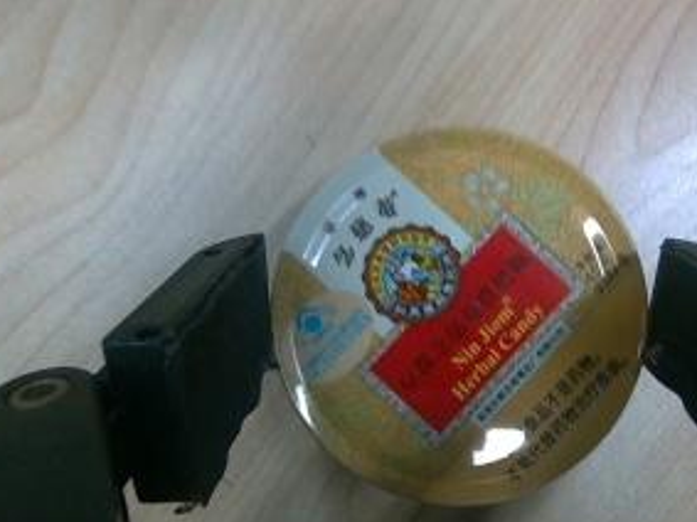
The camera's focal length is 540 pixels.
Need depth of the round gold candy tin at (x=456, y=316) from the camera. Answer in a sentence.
In this image, the depth of the round gold candy tin at (x=456, y=316) is roughly 3.6 inches.

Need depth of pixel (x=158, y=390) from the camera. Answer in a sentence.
In this image, the depth of pixel (x=158, y=390) is roughly 2.7 inches.

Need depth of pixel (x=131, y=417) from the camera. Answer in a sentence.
In this image, the depth of pixel (x=131, y=417) is roughly 2.8 inches.

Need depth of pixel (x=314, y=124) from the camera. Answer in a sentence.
In this image, the depth of pixel (x=314, y=124) is roughly 4.9 inches.

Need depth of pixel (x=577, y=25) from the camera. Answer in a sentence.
In this image, the depth of pixel (x=577, y=25) is roughly 4.6 inches.

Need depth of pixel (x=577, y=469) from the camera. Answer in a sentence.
In this image, the depth of pixel (x=577, y=469) is roughly 4.6 inches.

